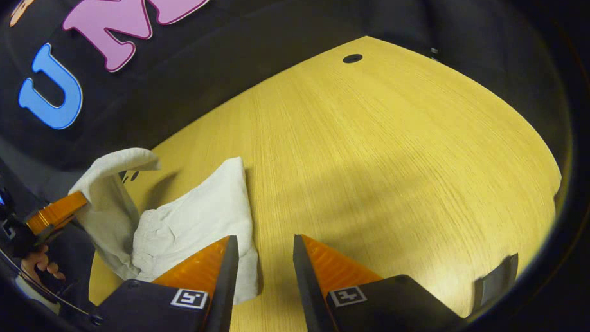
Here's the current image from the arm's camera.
pixel 189,4-pixel 286,285 closer to camera: pixel 286,285
distance camera to pixel 290,79 (cm): 54
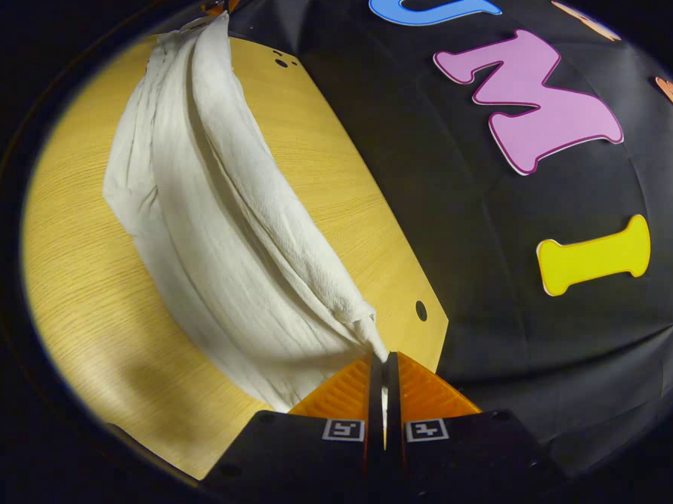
pixel 344,131-pixel 470,215 closer to camera: pixel 470,215
distance camera to pixel 484,367 (cm): 58
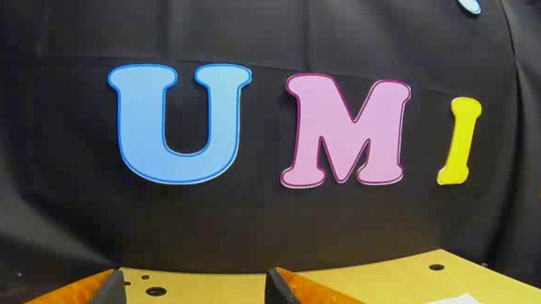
pixel 348,238-pixel 42,237 closer to camera: pixel 42,237
distance camera to pixel 217,285 (cm): 77
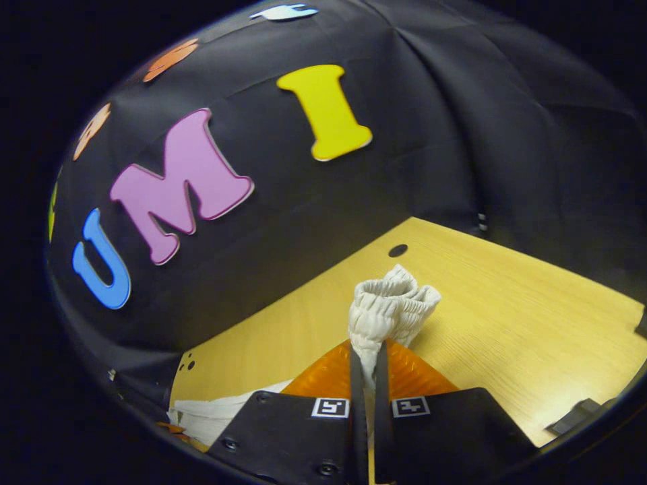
pixel 244,272-pixel 359,135 closer to camera: pixel 359,135
distance camera to pixel 370,202 (cm): 57
